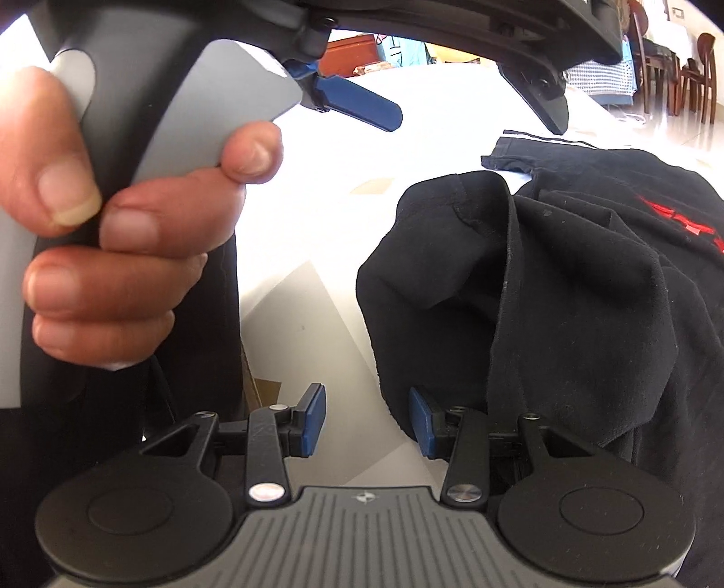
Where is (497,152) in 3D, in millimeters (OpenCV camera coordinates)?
(152, -185, 334)

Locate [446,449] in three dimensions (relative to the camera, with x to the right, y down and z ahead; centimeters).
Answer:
(2.4, 4.0, 9.1)

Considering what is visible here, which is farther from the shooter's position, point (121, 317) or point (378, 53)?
point (378, 53)

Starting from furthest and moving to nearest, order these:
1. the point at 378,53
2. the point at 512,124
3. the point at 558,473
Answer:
the point at 378,53 > the point at 512,124 > the point at 558,473

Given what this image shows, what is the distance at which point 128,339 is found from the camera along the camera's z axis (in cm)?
7.4

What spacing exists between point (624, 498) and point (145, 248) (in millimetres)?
120

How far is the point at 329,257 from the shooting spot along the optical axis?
0.262 metres

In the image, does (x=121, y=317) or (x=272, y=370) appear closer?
(x=121, y=317)

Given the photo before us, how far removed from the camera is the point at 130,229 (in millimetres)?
64

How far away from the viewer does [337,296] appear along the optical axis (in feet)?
0.757

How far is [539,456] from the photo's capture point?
0.210 feet

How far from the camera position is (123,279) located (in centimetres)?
6.6

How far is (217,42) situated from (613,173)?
0.358 meters

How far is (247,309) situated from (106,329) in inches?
7.16

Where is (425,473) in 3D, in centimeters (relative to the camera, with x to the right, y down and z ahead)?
(2.9, 7.5, 14.5)

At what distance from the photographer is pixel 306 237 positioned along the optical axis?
0.955 feet

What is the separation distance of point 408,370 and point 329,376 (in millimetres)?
52

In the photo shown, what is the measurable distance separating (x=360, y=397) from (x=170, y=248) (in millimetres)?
130

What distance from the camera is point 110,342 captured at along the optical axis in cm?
6.9

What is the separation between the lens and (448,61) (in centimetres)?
76.8

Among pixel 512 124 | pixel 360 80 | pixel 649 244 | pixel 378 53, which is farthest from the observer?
pixel 378 53

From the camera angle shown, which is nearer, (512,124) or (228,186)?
(228,186)

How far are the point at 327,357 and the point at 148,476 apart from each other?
0.491ft
